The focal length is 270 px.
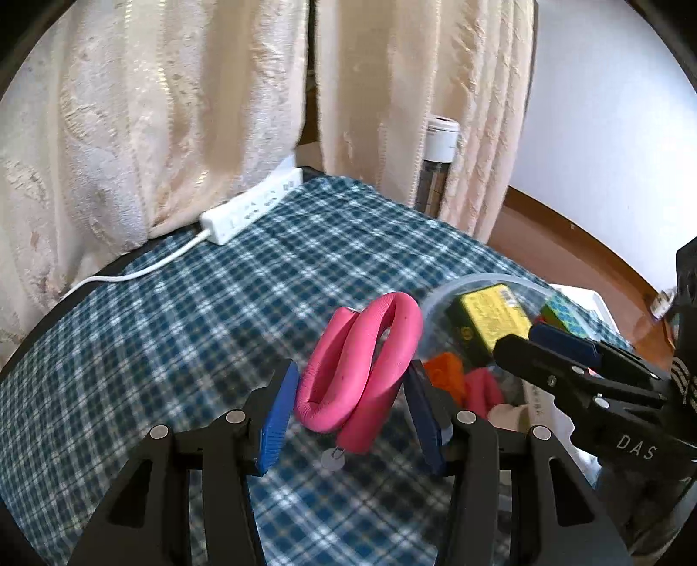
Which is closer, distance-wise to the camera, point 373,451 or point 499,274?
point 373,451

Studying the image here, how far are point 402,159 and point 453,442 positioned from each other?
52.3cm

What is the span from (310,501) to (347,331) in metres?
0.13

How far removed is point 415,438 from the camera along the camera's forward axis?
174 millimetres

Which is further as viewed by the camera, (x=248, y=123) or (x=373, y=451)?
(x=248, y=123)

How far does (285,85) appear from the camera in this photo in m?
0.25

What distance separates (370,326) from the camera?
12.2cm

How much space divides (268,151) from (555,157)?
8.119ft

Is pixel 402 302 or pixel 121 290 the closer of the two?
pixel 402 302

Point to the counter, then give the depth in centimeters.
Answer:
[174,348], 21.7 centimeters

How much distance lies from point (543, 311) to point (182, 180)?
49.2 cm

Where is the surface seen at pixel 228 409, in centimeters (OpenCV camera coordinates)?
(-9.6, 9.1, 18.4)

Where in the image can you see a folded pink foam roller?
(361,369)

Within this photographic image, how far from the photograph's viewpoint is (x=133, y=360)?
202 mm

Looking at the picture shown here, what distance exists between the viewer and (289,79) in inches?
9.96

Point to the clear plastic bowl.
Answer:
(436, 300)

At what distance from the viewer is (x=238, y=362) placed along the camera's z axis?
8.39 inches

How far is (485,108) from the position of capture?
0.75 metres

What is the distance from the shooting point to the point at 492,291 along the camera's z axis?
22.2 centimetres

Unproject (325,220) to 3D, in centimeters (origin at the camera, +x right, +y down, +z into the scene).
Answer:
(-3.4, -10.4, 36.3)
